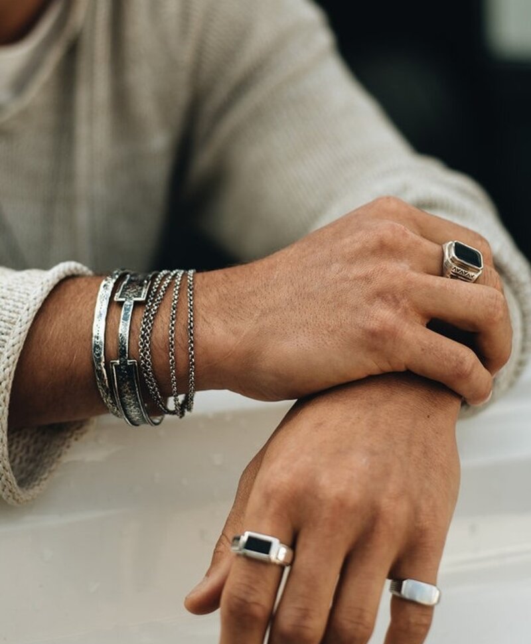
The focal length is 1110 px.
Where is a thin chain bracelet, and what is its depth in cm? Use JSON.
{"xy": [172, 347], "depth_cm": 48.0}
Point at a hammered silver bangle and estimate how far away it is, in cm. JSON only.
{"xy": [124, 362], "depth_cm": 47.6}
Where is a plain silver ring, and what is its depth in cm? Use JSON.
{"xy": [415, 591], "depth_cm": 41.9}
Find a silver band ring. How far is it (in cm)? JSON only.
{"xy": [262, 548], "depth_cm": 40.6}
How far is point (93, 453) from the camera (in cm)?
50.2
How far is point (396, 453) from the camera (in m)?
0.434
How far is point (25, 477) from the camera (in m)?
0.484
